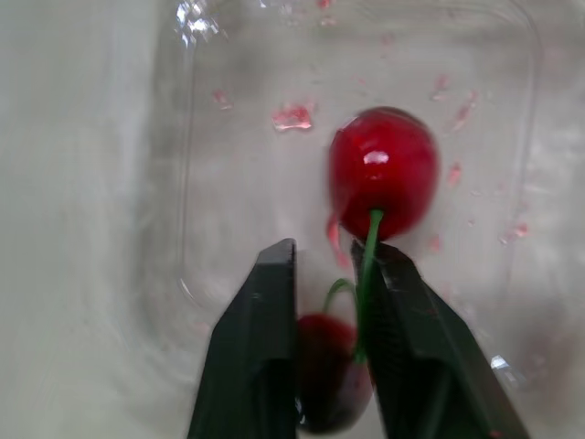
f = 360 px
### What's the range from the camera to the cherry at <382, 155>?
About 8.7 centimeters

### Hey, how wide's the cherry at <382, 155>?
About 2.9 centimeters

